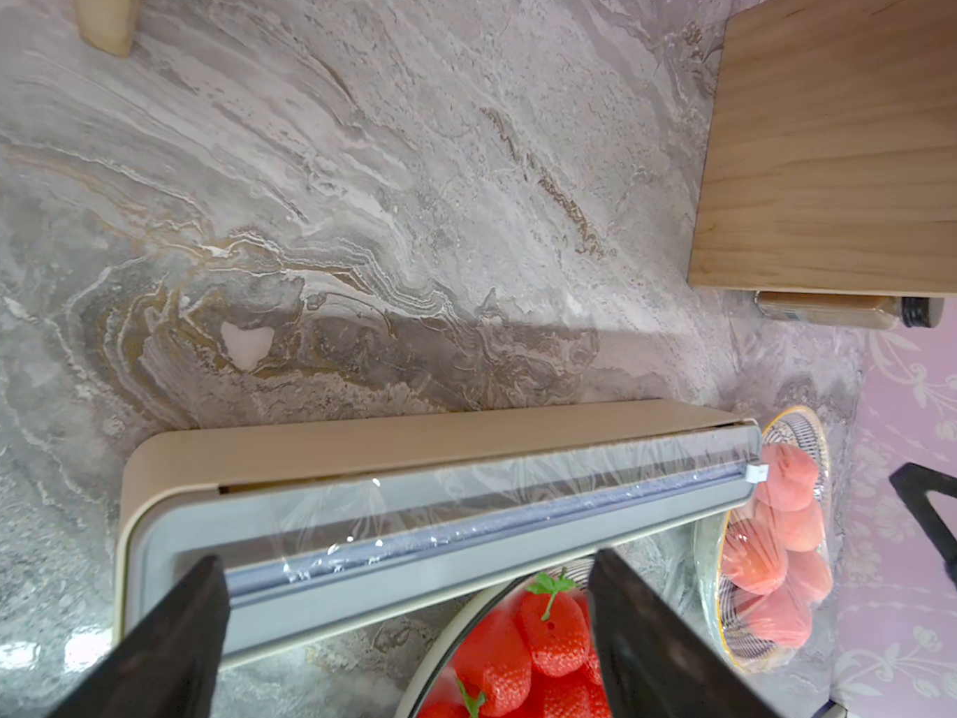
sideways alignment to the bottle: right by 335 millimetres
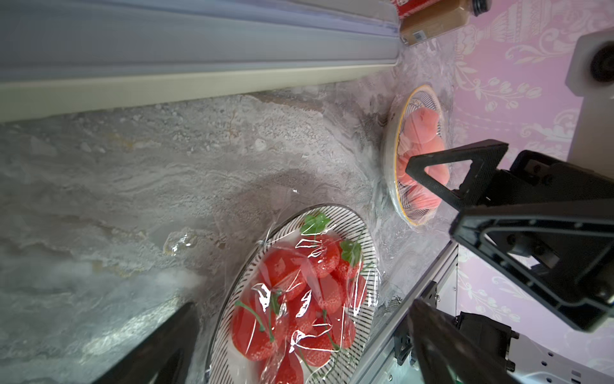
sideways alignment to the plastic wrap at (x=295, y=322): left by 8 millimetres
